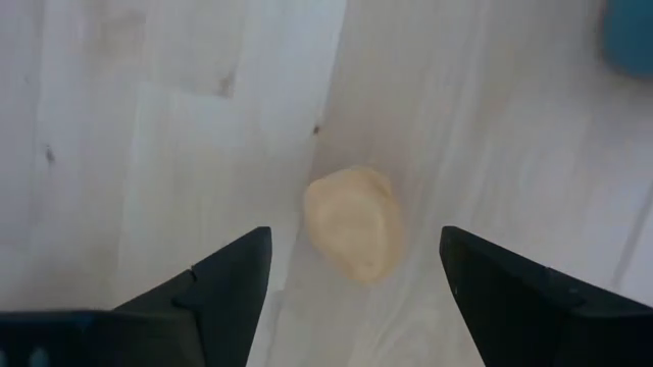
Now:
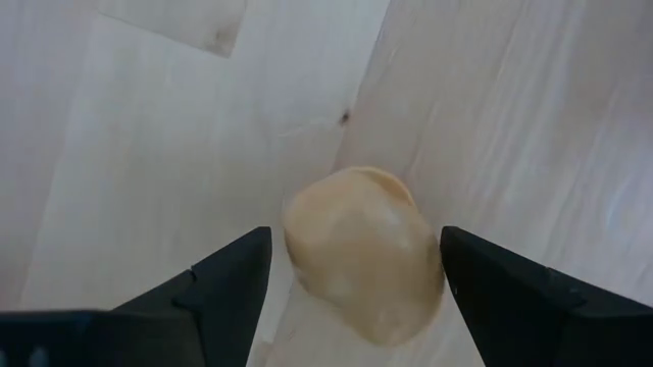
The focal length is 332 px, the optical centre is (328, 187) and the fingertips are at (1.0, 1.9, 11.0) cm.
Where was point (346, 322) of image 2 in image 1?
[338, 264]
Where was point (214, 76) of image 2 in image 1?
[223, 112]
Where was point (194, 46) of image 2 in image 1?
[207, 93]
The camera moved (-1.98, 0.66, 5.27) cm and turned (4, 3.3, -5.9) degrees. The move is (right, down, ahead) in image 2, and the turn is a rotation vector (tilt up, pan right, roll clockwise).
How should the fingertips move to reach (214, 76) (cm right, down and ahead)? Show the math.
In image 1: (223, 112)
Lens distortion: small
Without the rotation = (223, 112) rotated by (-4, -3.3, 5.9) degrees = (210, 123)
Parallax in y = 123 - 76 = 47 px
Pixels from centre = 123 - 187 = -64 px
Depth = (focal length * move down - pixels from centre * move ahead) / parallax = (332 * 0.66 - (-64) * 5.27) / 47 = (219.12 - (-337.28)) / 47 = 556.4 / 47 = 11.8 cm
Right of the camera = (x - centre x) * depth / focal length = (214 - 328) * 11.8 / 332 = -4.1 cm
Down from the camera = (y - centre y) * depth / focal length = (76 - 187) * 11.8 / 332 = -3.9 cm
From the fingertips = (right, down, depth) - fingertips = (-4.1, -3.9, 11.8) - (1.0, 1.9, 11.0) = (-5.1, -5.8, 0.8) cm
If I closed now, would that point be between the fingertips? no
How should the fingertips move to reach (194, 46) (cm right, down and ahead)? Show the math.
In image 1: (207, 93)
Lens distortion: small
Without the rotation = (207, 93) rotated by (-4, -3.3, 5.9) degrees = (197, 103)
Parallax in y = 103 - 46 = 57 px
Pixels from centre = 103 - 187 = -84 px
Depth = (focal length * move down - pixels from centre * move ahead) / parallax = (332 * 0.66 - (-84) * 5.27) / 57 = (219.12 - (-442.68)) / 57 = 661.8 / 57 = 11.6 cm
Right of the camera = (x - centre x) * depth / focal length = (194 - 328) * 11.6 / 332 = -4.7 cm
Down from the camera = (y - centre y) * depth / focal length = (46 - 187) * 11.6 / 332 = -4.9 cm
From the fingertips = (right, down, depth) - fingertips = (-4.7, -4.9, 11.6) - (1.0, 1.9, 11.0) = (-5.7, -6.8, 0.6) cm
If I closed now, would that point be between the fingertips? no
